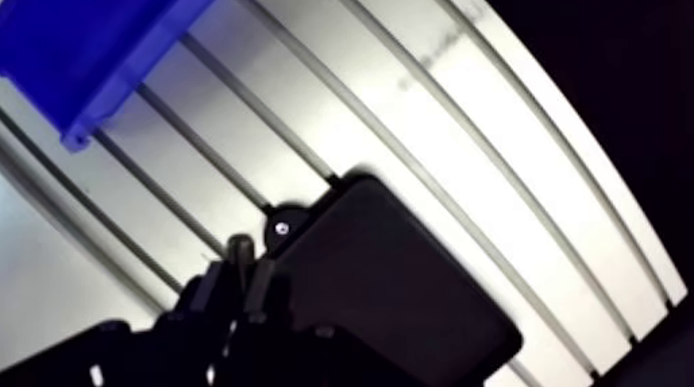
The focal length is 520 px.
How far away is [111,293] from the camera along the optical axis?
384 millimetres

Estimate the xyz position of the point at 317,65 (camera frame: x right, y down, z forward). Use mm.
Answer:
(-20, -92, 364)

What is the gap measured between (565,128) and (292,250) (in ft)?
0.754

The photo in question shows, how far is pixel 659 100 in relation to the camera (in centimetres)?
134.2

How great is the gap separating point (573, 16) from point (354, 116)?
118.2 cm

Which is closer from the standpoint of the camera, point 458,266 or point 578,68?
point 458,266

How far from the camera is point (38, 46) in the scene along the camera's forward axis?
335 mm

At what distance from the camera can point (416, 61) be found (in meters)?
0.364

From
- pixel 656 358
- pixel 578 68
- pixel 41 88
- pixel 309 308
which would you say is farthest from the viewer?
pixel 578 68

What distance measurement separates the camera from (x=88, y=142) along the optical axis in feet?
1.155

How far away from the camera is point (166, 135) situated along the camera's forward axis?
0.367 metres

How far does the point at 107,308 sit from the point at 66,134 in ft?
0.540

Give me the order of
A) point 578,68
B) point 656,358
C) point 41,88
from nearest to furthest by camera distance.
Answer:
point 41,88, point 656,358, point 578,68

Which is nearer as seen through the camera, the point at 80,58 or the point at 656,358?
the point at 80,58

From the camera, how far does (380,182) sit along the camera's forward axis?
1.206ft

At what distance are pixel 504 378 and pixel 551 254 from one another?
0.403 feet

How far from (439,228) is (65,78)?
0.310 m

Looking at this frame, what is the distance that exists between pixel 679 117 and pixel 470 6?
4.540ft

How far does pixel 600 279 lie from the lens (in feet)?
1.345

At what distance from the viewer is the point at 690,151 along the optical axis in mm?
1380

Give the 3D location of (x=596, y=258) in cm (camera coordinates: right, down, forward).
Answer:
(21.4, 5.3, 40.4)

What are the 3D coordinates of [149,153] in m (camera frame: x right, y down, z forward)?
(-0.148, -0.032, 0.369)
